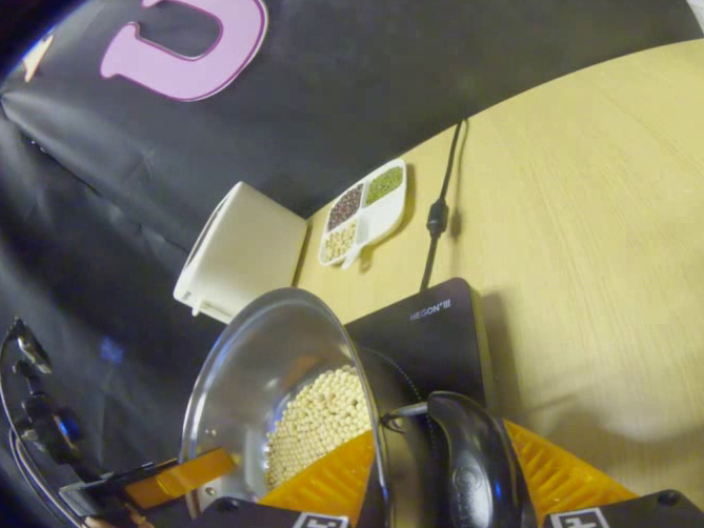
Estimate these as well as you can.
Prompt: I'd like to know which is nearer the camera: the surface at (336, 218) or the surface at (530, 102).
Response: The surface at (530, 102).

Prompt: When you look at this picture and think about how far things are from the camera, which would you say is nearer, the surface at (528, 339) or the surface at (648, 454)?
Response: The surface at (648, 454).

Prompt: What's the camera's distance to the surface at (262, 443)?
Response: About 10.4 inches.

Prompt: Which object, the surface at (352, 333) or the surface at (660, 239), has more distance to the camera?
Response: The surface at (352, 333).

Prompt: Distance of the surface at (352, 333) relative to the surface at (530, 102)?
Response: About 15.9 inches.

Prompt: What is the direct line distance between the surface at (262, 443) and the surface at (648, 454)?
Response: About 11.9 inches.

